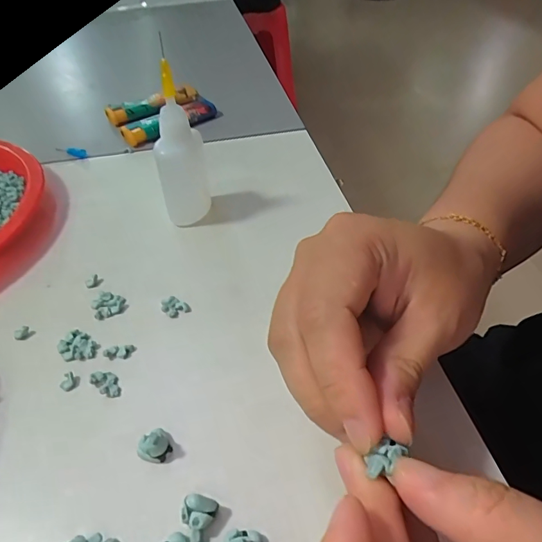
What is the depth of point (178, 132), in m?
0.24
